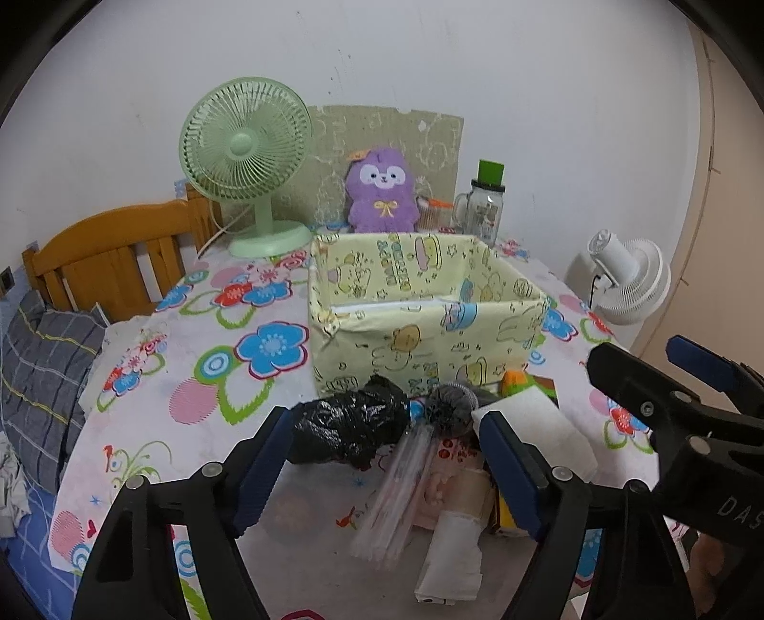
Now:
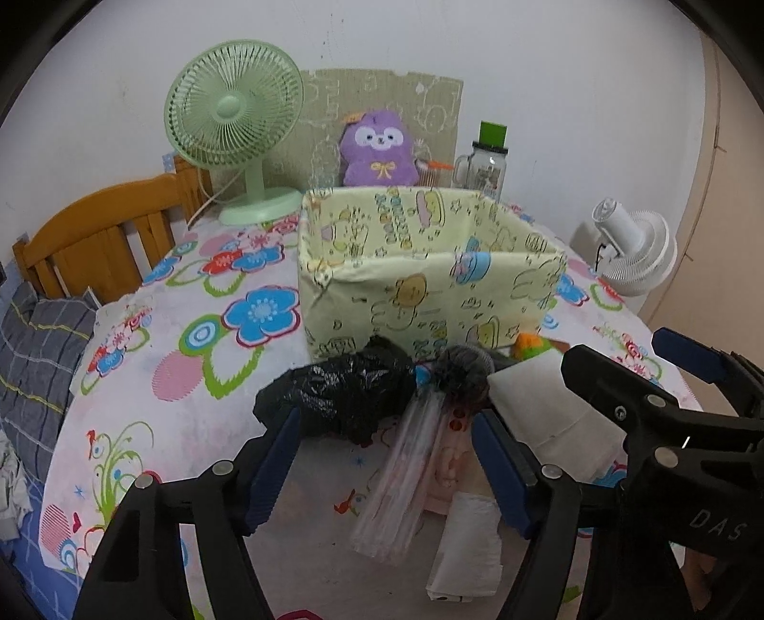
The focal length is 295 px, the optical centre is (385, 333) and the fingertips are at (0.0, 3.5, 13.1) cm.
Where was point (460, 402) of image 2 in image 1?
[447, 434]
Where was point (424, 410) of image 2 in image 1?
[415, 440]
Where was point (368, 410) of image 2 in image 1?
[368, 439]
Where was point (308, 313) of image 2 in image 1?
[317, 355]
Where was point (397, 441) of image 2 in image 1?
[392, 466]
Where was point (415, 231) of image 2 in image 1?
[414, 274]
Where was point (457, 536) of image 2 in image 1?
[442, 548]
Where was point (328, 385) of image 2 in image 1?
[334, 417]
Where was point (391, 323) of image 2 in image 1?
[389, 365]
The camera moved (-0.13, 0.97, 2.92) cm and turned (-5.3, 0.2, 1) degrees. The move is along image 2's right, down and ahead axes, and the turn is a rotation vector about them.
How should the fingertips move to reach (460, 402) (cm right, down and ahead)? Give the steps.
In image 1: (447, 434)
Lens distortion: too large to triangulate
Estimated depth ≈ 18.2 cm
Right of the camera ≈ 4.8 cm
Down from the camera ≈ 4.4 cm
From the fingertips = (right, down, depth) - fingertips = (4.8, 4.4, 18.2) - (0.0, 3.5, 13.1) = (4.8, 0.9, 5.1) cm
Between the fingers? no
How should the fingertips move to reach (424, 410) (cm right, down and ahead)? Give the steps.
In image 1: (415, 440)
Lens distortion: small
Without the rotation = (415, 440) rotated by (5.3, -0.2, -1) degrees = (415, 410)
Shift in x = 415 - 424 = -9 px, too small to triangulate
Estimated depth ≈ 16.4 cm
Right of the camera ≈ 2.3 cm
Down from the camera ≈ 4.4 cm
From the fingertips = (right, down, depth) - fingertips = (2.3, 4.4, 16.4) - (0.0, 3.5, 13.1) = (2.3, 0.9, 3.3) cm
Between the fingers? no
